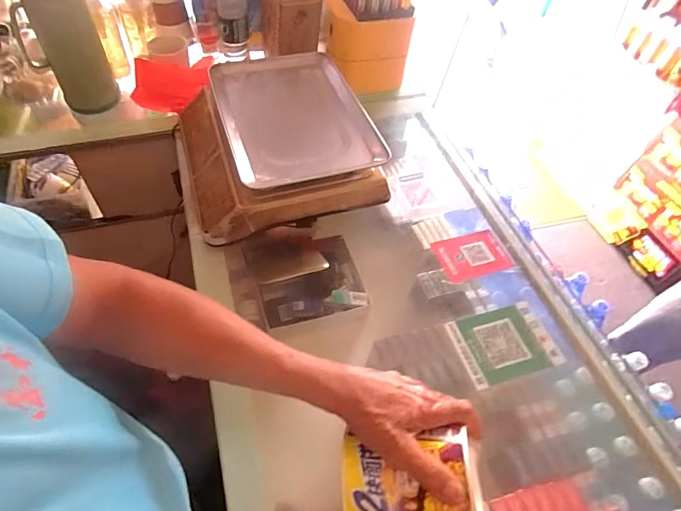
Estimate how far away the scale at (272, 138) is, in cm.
73.7
